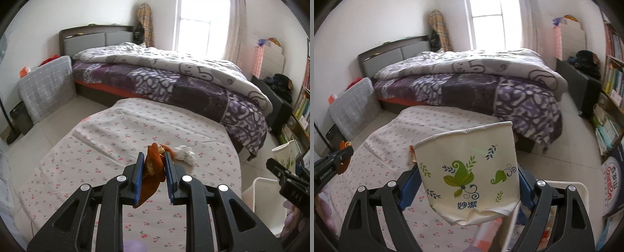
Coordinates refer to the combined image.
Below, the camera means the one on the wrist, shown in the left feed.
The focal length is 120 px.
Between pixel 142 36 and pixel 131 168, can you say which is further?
pixel 142 36

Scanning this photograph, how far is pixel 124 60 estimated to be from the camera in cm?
82.4

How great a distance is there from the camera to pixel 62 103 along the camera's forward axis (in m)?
1.017

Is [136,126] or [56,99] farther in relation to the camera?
[56,99]

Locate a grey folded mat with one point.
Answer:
(46, 85)

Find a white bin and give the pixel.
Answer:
(259, 196)

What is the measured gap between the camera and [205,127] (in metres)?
0.435

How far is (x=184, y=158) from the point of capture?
12.27 inches

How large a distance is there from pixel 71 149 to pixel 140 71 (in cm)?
58.5

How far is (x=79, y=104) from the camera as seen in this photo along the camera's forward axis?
1.043 meters

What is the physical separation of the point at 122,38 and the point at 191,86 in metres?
1.985

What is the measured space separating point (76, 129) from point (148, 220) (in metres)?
0.392

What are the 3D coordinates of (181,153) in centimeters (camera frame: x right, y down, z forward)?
(7.1, 7.2, 31.4)

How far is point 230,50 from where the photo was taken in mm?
1589

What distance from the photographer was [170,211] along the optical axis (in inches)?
8.66

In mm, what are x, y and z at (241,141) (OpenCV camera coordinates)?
(402, 68, 448)

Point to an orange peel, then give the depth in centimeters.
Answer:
[153,168], 10.3 centimeters

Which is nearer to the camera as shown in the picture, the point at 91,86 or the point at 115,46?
the point at 91,86

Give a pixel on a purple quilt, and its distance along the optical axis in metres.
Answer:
(174, 81), 0.572 metres

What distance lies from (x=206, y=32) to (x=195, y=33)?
247mm

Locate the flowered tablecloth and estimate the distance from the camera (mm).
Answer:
(108, 136), 378 mm

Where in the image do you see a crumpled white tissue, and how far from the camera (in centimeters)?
[186, 152], 31.0 centimeters

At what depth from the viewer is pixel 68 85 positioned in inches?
39.30
